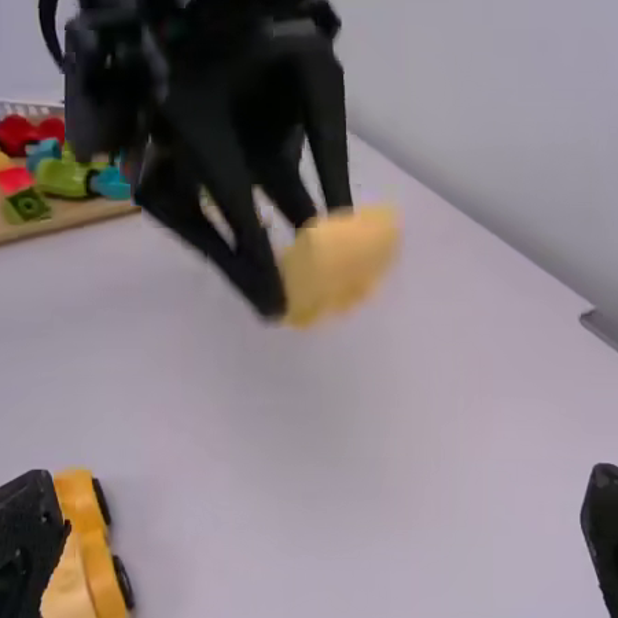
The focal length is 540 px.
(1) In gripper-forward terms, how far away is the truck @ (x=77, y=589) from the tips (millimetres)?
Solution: 85 millimetres
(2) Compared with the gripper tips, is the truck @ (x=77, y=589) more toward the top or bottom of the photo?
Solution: bottom
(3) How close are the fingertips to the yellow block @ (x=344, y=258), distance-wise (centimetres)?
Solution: 8.5 centimetres
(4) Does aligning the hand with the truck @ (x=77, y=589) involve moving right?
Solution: no
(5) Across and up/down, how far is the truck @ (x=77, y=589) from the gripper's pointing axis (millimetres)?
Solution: left: 107 millimetres, then down: 144 millimetres
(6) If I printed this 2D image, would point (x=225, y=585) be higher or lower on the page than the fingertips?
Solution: lower
